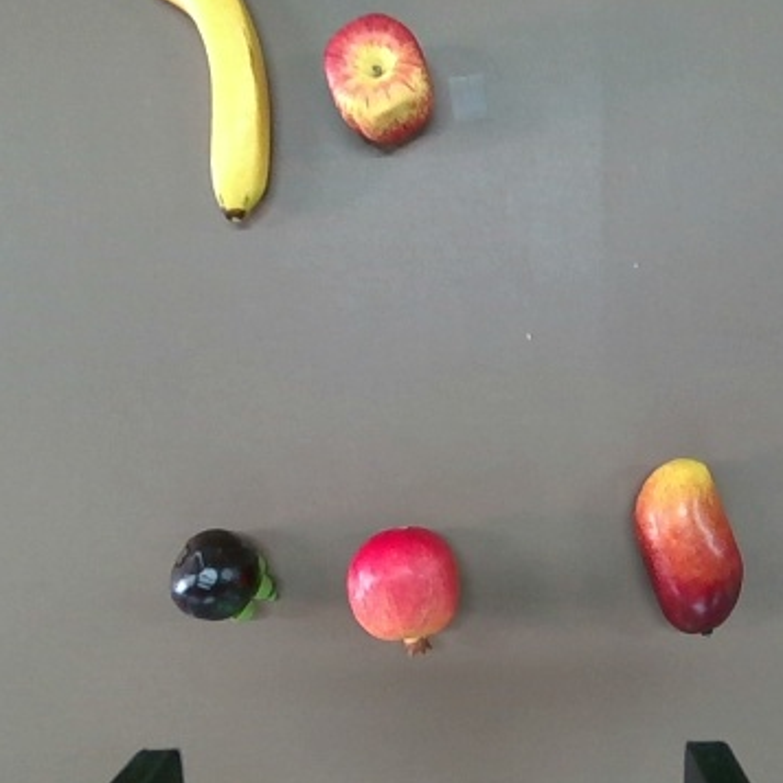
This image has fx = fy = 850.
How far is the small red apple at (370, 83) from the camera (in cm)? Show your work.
True size: about 6.0 cm
Endpoints: (334, 96), (426, 65)
Size in pixels = sqrt((426 - 334)^2 + (96 - 65)^2) = 97 px
Depth = focal length * true size / size in pixels = 850 * 6.0 / 97 = 52.6 cm
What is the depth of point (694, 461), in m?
0.609
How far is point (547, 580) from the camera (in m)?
0.620
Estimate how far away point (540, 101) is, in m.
0.579
